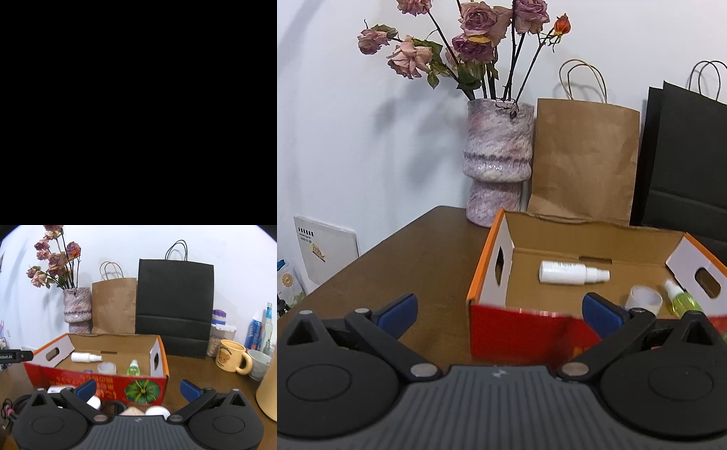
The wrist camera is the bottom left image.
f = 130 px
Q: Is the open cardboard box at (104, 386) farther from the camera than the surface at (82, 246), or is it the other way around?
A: surface at (82, 246)
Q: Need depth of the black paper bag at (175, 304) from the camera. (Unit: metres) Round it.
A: 0.38
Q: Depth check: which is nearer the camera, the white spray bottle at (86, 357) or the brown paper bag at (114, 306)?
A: white spray bottle
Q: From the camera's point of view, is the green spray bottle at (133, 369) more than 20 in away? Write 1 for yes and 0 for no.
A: 0
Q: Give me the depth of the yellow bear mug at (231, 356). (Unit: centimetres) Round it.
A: 31
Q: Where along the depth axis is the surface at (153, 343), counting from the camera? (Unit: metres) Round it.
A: 0.41
